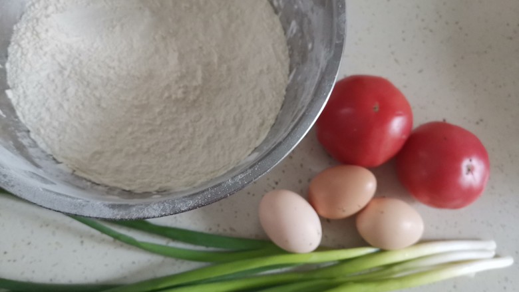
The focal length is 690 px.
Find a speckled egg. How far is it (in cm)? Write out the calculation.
Location: (290, 221)
Endpoints: (265, 195), (315, 248)
Apparent size = √((315 − 265)² + (248 − 195)²) = 73 px
Actual size ≈ 5.9 cm
Depth = focal length × actual size / apparent size = 690 × 5.9 / 73 = 55.8 cm
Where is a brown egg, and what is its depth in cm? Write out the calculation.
Location: (341, 191)
Endpoints: (309, 201), (376, 179)
Apparent size = √((376 − 309)² + (201 − 179)²) = 71 px
Actual size ≈ 5.8 cm
Depth = focal length × actual size / apparent size = 690 × 5.8 / 71 = 56.4 cm
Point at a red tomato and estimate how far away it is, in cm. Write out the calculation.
Location: (364, 121)
Endpoints: (325, 149), (402, 94)
Apparent size = √((402 − 325)² + (149 − 94)²) = 95 px
Actual size ≈ 8.0 cm
Depth = focal length × actual size / apparent size = 690 × 8.0 / 95 = 58.1 cm
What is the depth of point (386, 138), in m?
0.574
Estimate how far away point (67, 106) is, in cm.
54.7
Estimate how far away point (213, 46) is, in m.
0.573
